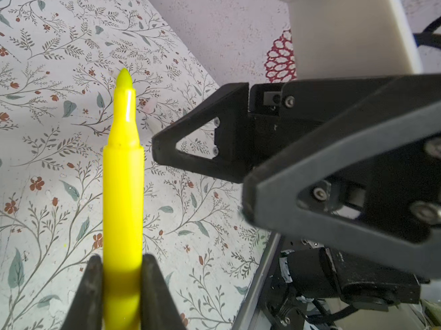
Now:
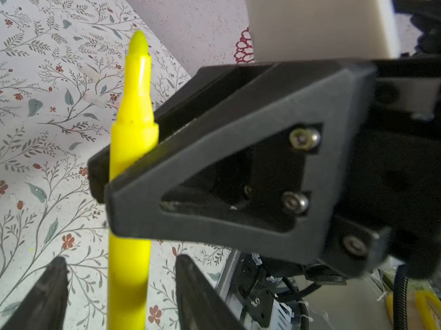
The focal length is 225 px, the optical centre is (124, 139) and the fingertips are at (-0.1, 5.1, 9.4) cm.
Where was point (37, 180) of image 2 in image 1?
[70, 179]
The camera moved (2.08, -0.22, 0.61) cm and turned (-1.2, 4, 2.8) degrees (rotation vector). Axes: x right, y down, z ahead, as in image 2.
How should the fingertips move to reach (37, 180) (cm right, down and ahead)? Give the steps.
Same point in image 1: (70, 179)
Lens distortion: small
With the camera's turn undone = (70, 179) rotated by (1.2, -4, -2.8) degrees = (55, 178)
Shift in x = 55 − 37 = 18 px
Pixels from centre = 55 − 124 = -69 px
Depth = (focal length × move right − pixels from centre × move ahead) ÷ shift = (225 × 2.08 − (-69) × 0.61) ÷ 18 = (468 − (-42.09)) ÷ 18 = 510.09 ÷ 18 = 28.3 cm
Right of the camera ≈ -10.9 cm
Down from the camera ≈ 4.9 cm
Offset = (right, down, depth) − fingertips = (-10.9, 4.9, 28.3) − (-0.1, 5.1, 9.4) = (-10.8, -0.2, 18.9) cm
Between the fingers? no
